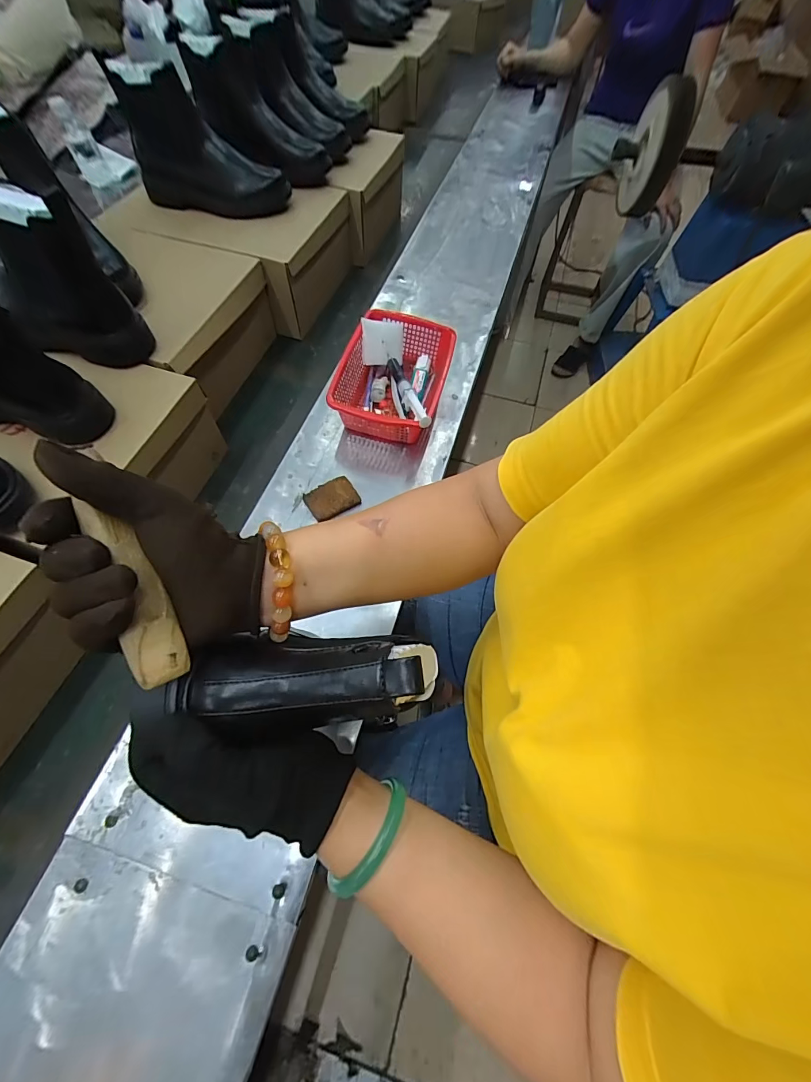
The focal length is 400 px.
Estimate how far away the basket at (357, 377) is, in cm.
61.5
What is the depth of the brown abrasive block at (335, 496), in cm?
54.5
